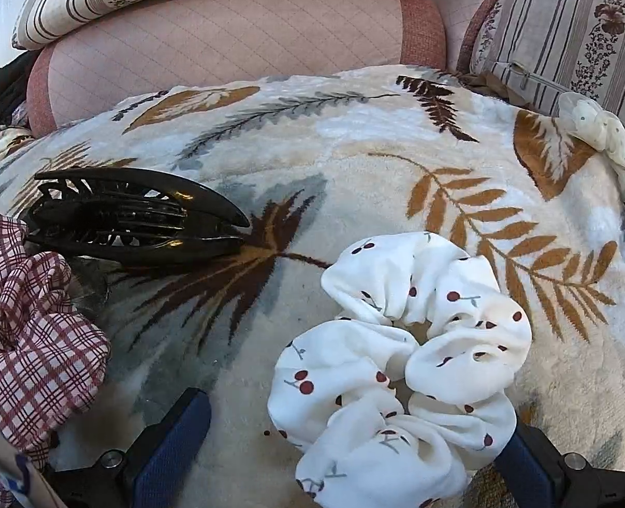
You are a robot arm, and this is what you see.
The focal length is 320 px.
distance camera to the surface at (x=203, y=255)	14.8 centimeters
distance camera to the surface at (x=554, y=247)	16.2 centimeters
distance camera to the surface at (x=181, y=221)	14.0 centimeters
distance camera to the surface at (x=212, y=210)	14.8 centimeters
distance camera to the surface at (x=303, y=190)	18.8 centimeters
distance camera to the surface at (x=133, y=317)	12.7 centimeters
